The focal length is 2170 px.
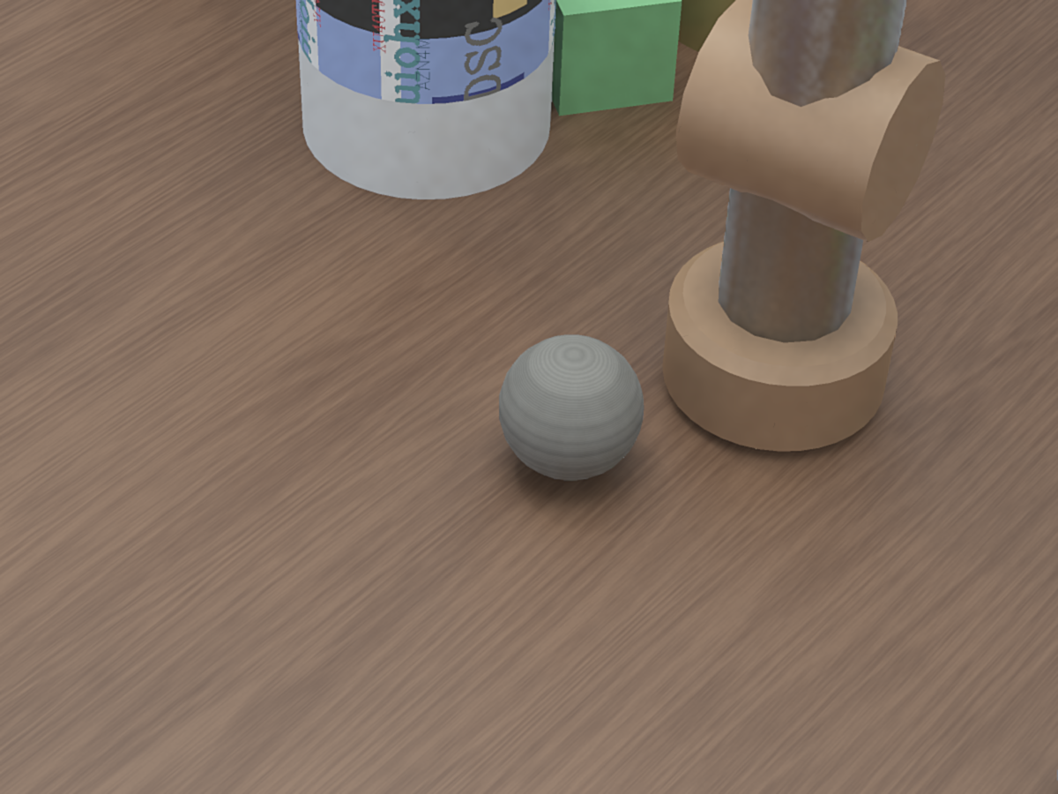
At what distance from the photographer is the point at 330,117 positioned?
2.412 ft

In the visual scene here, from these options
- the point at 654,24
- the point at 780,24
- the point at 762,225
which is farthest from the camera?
the point at 654,24

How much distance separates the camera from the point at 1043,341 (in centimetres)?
69.9

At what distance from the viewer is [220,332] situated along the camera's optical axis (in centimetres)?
69.1

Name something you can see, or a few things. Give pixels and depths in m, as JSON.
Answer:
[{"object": "ball", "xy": [570, 407], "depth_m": 0.618}]

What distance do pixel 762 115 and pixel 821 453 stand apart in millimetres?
119

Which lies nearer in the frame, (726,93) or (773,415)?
(726,93)

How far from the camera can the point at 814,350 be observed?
641mm

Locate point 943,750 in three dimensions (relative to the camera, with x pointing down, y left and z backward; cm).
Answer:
(9.4, -11.1, -58.0)

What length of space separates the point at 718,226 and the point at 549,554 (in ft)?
0.53

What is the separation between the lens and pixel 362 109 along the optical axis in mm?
722

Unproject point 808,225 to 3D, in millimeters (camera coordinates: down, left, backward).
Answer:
(-48, -79, -612)

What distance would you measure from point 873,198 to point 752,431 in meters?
0.09

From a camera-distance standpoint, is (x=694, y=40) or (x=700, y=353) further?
(x=694, y=40)

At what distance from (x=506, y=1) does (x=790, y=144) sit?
0.15m

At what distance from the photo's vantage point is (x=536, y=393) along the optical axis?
0.62 m

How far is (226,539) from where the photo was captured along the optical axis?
0.63 m

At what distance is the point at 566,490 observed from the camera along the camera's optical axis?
25.39 inches
